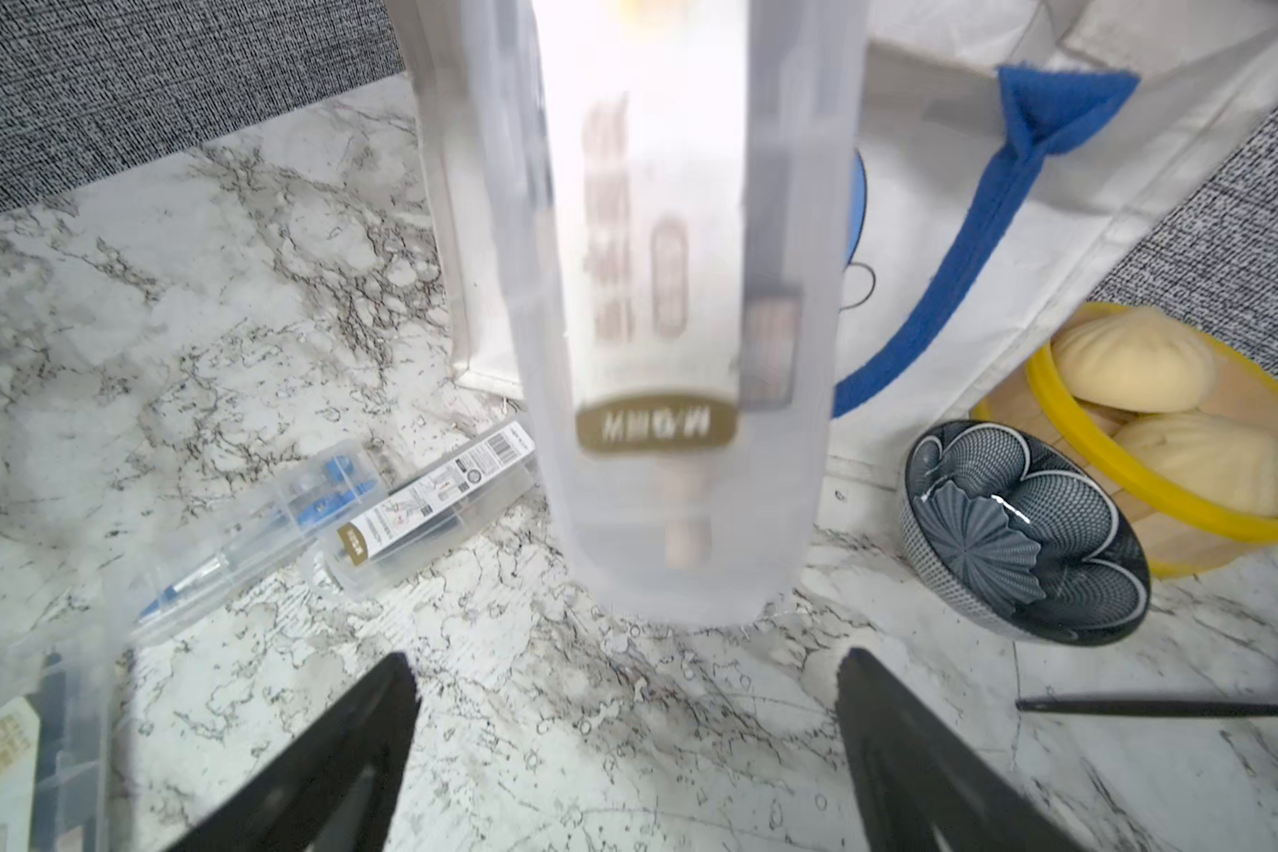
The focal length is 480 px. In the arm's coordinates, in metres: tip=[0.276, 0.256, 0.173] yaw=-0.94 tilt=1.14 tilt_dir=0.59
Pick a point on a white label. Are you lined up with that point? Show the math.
White label: pixel (408, 510)
Going straight down, the gripper lands at: (600, 765)
Error right in the image ≈ -0.110 m
Error up in the image ≈ 0.105 m
Image right, in the arm's axes = (cos(yaw), sin(yaw)) = (cos(-0.94), sin(-0.94)) = (0.590, -0.808)
Image up, in the arm's axes = (-sin(yaw), cos(yaw)) = (0.808, 0.590)
Move = error right × image right + error up × image up = -0.110 × (0.590, -0.808) + 0.105 × (0.808, 0.590) = (0.020, 0.151) m
Goal = tip + move = (0.276, 0.256) + (0.020, 0.151) = (0.296, 0.407) m
Distance to move = √(0.020² + 0.151²) = 0.152 m
Lined up (within 0.02 m)? 0.152 ≥ 0.02, so no
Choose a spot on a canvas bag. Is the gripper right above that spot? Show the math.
Canvas bag: pixel (919, 197)
Going straight down, the gripper lands at: (600, 765)
Error right in the image ≈ 0.116 m
Error up in the image ≈ 0.163 m
Image right, in the arm's axes = (cos(yaw), sin(yaw)) = (cos(-0.94), sin(-0.94)) = (0.590, -0.808)
Image up, in the arm's axes = (-sin(yaw), cos(yaw)) = (0.808, 0.590)
Move = error right × image right + error up × image up = 0.116 × (0.590, -0.808) + 0.163 × (0.808, 0.590) = (0.200, 0.002) m
Goal = tip + move = (0.276, 0.256) + (0.200, 0.002) = (0.476, 0.258) m
Distance to move = √(0.200² + 0.002²) = 0.200 m
Lined up (within 0.02 m)? 0.200 ≥ 0.02, so no
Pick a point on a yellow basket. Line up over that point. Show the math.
Yellow basket: pixel (1170, 534)
Going straight down, the gripper lands at: (600, 765)
Error right in the image ≈ 0.315 m
Error up in the image ≈ 0.101 m
Image right, in the arm's axes = (cos(yaw), sin(yaw)) = (cos(-0.94), sin(-0.94)) = (0.590, -0.808)
Image up, in the arm's axes = (-sin(yaw), cos(yaw)) = (0.808, 0.590)
Move = error right × image right + error up × image up = 0.315 × (0.590, -0.808) + 0.101 × (0.808, 0.590) = (0.267, -0.195) m
Goal = tip + move = (0.276, 0.256) + (0.267, -0.195) = (0.543, 0.061) m
Distance to move = √(0.267² + (-0.195)²) = 0.331 m
Lined up before moving (within 0.02 m)? 0.331 ≥ 0.02, so no
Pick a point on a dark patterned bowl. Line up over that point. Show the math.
Dark patterned bowl: pixel (1023, 545)
Going straight down, the gripper lands at: (600, 765)
Error right in the image ≈ 0.242 m
Error up in the image ≈ 0.099 m
Image right, in the arm's axes = (cos(yaw), sin(yaw)) = (cos(-0.94), sin(-0.94)) = (0.590, -0.808)
Image up, in the arm's axes = (-sin(yaw), cos(yaw)) = (0.808, 0.590)
Move = error right × image right + error up × image up = 0.242 × (0.590, -0.808) + 0.099 × (0.808, 0.590) = (0.223, -0.137) m
Goal = tip + move = (0.276, 0.256) + (0.223, -0.137) = (0.499, 0.119) m
Distance to move = √(0.223² + (-0.137)²) = 0.262 m
Lined up before moving (within 0.02 m)? 0.262 ≥ 0.02, so no
